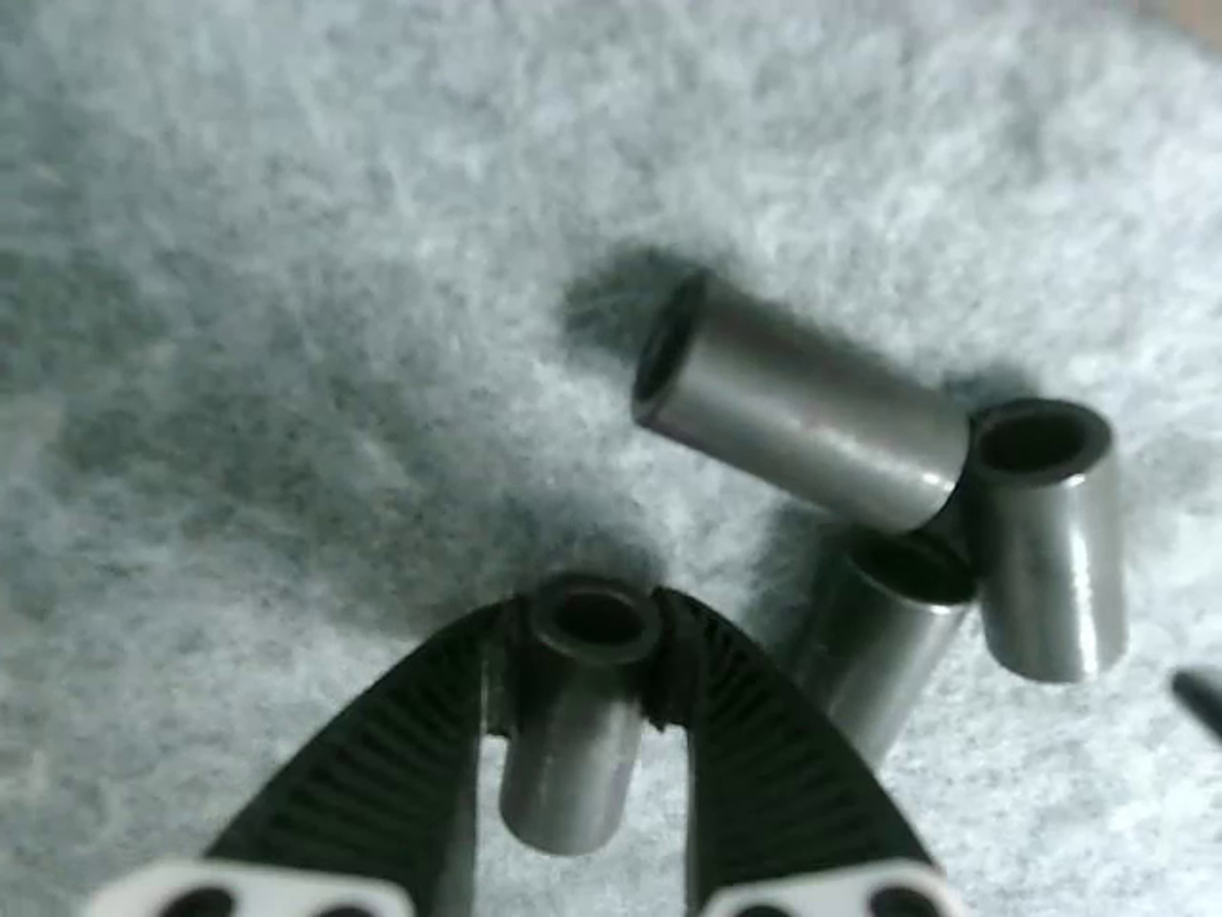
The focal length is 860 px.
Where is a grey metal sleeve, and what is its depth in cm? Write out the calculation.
Location: (739, 383)
Edges: (651, 338), (952, 488)
Span in the image = √((952 − 651)² + (488 − 338)²) = 336 px
Actual span ≈ 3.7 cm
Distance from the camera = focal length × actual span ÷ span in the image = 860 × 3.7 ÷ 336 = 9.5 cm
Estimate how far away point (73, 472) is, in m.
0.108
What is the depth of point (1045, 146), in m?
0.091
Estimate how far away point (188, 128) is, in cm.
8.7
